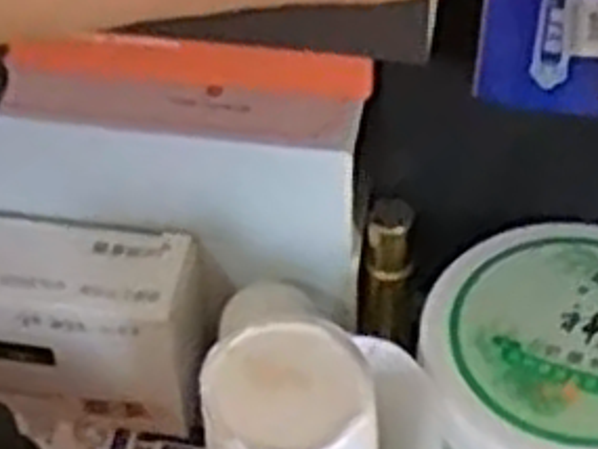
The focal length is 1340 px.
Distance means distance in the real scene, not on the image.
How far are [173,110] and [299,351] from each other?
0.09m

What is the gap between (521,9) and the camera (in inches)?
14.31

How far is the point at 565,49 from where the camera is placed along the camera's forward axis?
1.215 ft

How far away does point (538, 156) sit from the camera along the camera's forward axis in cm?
42.7

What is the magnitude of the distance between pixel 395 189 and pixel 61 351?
0.412 feet

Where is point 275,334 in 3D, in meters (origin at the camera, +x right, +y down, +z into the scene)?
(-0.007, 0.032, 0.386)

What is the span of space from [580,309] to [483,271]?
3.3cm

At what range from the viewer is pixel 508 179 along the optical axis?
0.43 metres

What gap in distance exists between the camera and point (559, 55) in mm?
371

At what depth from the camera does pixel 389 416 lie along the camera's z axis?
1.355 feet

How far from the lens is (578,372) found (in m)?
0.40

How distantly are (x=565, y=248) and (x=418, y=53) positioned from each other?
3.85 inches

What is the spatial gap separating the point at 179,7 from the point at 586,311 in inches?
9.25

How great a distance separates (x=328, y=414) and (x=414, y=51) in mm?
103

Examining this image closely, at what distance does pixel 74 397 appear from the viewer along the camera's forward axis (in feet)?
1.56

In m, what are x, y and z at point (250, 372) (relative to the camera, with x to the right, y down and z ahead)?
(-0.014, 0.042, 0.378)

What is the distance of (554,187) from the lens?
43.3cm

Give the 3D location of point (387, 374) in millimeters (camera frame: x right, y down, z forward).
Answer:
(27, 46, 409)
